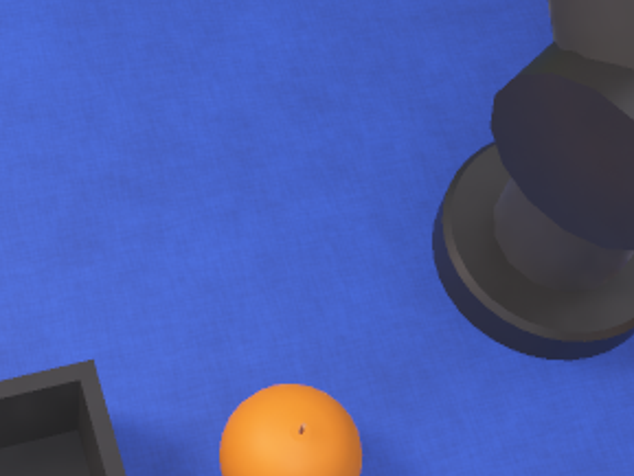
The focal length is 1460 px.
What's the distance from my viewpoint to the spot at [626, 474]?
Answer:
0.847 meters
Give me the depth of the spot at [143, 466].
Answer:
0.802 meters
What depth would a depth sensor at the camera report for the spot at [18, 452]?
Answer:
0.791 meters
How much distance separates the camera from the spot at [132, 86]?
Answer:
0.918 meters
